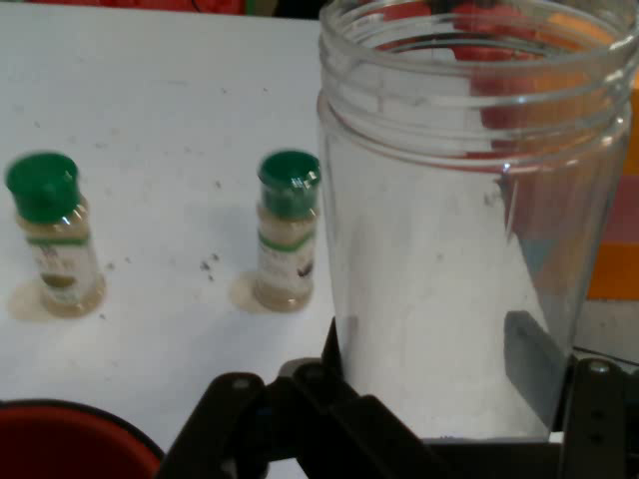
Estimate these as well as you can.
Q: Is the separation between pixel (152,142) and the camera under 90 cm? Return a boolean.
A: true
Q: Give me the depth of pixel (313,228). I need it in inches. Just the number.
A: 13.8
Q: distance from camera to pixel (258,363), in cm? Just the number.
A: 35.6
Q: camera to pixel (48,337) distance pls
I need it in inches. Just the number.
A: 14.2
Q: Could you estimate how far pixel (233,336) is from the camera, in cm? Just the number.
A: 37.0
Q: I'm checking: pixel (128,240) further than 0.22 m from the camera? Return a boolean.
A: true
